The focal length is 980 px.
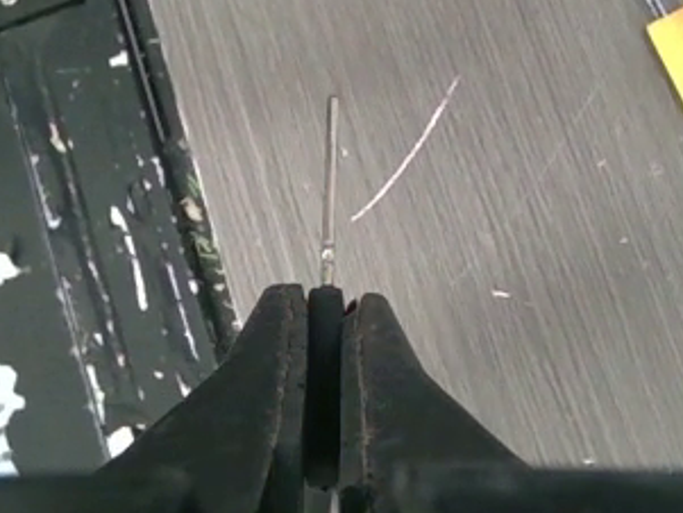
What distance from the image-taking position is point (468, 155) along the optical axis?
43.6cm

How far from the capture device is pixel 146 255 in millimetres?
452

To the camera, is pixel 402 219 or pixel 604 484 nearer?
pixel 604 484

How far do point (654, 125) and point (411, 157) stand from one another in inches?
4.21

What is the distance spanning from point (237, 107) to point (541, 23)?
0.14 meters

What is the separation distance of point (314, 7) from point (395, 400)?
0.38 meters

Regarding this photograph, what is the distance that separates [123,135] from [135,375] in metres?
0.11

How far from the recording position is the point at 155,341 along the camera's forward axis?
448 mm

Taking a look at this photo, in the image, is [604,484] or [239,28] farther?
[239,28]

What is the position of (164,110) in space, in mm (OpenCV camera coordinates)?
(-83, -69, 456)

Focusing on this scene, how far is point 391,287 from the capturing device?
0.44 m

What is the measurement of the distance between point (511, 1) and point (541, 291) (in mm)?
131

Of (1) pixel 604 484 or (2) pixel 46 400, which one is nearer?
(1) pixel 604 484

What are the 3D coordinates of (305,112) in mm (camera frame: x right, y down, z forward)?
(-17, -66, 447)

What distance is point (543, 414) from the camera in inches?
16.68

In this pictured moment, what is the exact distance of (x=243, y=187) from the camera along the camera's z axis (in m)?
0.45

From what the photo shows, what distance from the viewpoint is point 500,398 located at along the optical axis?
0.43m

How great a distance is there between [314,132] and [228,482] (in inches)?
14.79

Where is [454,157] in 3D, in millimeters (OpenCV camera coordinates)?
(51, -44, 437)

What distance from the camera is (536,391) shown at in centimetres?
42.5

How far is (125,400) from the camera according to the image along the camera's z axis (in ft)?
1.47
